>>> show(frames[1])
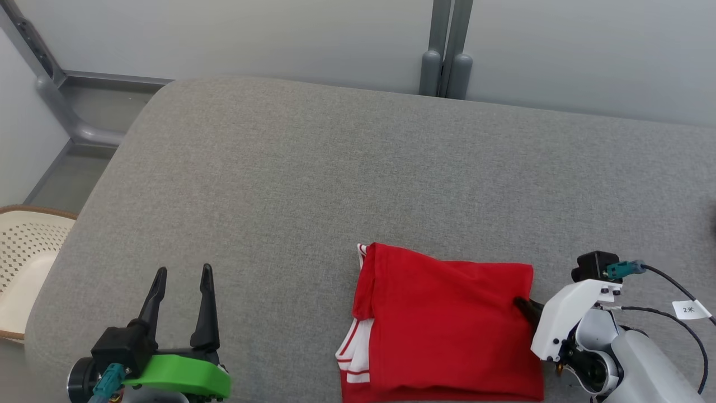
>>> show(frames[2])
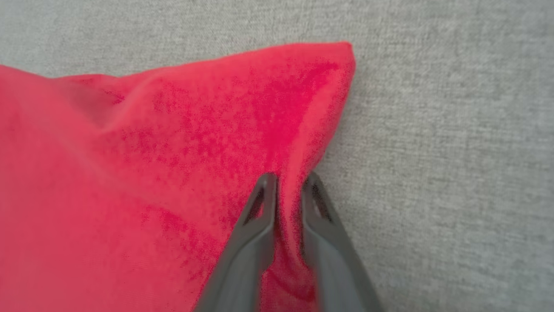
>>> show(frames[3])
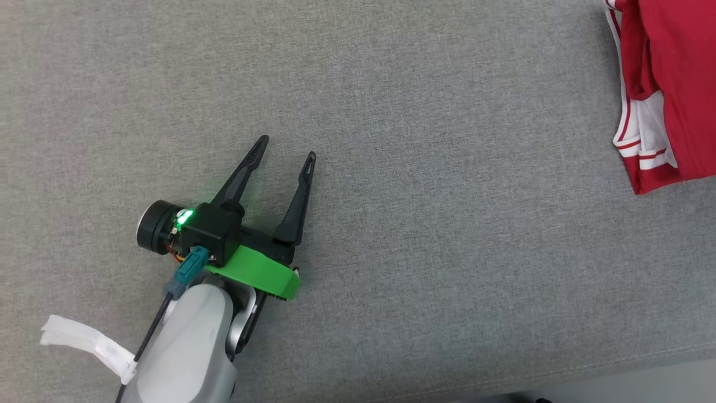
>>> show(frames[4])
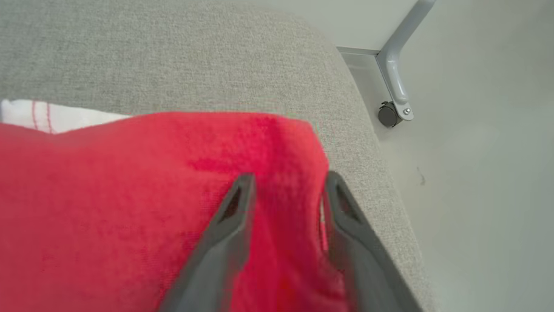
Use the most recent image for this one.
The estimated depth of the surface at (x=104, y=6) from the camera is 22.4 cm.
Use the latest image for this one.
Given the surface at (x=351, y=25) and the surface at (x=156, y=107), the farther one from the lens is the surface at (x=351, y=25).
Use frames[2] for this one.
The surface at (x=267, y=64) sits 10.3 cm from the camera.
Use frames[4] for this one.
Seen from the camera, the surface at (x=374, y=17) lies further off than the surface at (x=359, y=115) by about 43.7 cm.
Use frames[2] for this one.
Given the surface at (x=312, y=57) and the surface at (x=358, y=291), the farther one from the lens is the surface at (x=312, y=57).
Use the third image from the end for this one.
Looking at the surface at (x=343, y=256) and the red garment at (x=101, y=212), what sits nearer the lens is the surface at (x=343, y=256).
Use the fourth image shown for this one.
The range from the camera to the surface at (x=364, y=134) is 24.2 cm.
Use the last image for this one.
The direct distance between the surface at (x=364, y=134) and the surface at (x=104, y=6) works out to 22.5 cm.
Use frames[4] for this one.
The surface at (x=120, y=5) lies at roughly 23.1 cm from the camera.
